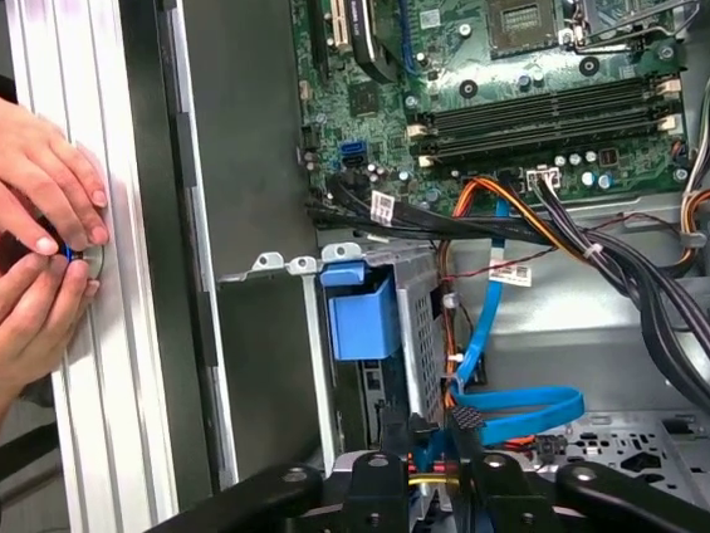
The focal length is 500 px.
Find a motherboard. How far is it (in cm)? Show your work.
Position in the image: (514, 55)
Edge pixels: (299, 71), (680, 71)
Size in the image = 680 - 299 = 381 px
Physical size ~ 24.7 cm
Distance from the camera = focal length * physical size / size in the image = 500 * 24.7 / 381 = 32.4 cm
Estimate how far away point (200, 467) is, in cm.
20.7
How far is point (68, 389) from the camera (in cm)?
45.9
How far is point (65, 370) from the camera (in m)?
0.457
